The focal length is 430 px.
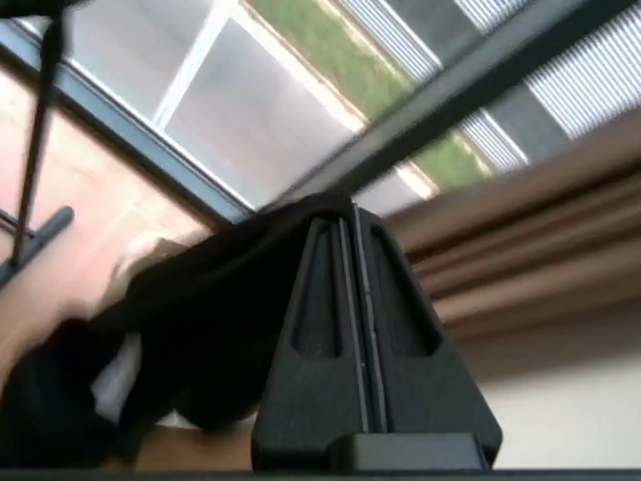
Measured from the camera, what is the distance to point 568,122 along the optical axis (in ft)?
2.912

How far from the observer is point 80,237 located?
117.5 cm

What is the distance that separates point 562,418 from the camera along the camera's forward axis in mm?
786

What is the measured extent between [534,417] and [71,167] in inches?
51.30

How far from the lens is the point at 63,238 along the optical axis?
1.149m

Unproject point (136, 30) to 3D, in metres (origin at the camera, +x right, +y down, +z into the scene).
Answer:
(-0.492, -0.564, 1.148)

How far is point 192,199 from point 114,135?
11.71 inches

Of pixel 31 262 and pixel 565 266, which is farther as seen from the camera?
pixel 31 262

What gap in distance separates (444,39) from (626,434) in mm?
793

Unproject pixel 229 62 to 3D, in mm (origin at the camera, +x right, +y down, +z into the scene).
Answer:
(-239, -465, 1125)

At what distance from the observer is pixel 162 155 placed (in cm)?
135.4

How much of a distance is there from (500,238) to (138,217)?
3.291 feet

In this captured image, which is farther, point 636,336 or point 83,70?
point 83,70

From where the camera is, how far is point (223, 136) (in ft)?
4.417

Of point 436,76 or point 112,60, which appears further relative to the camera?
point 112,60

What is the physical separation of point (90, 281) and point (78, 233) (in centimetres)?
13.7

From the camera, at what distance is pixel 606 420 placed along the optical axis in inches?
28.74

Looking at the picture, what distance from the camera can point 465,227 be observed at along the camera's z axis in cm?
90.0

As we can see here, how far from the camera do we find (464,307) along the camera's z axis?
0.912 meters

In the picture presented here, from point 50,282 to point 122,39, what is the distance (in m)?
0.689

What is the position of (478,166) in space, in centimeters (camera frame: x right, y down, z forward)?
(37.3, -17.5, 102.4)
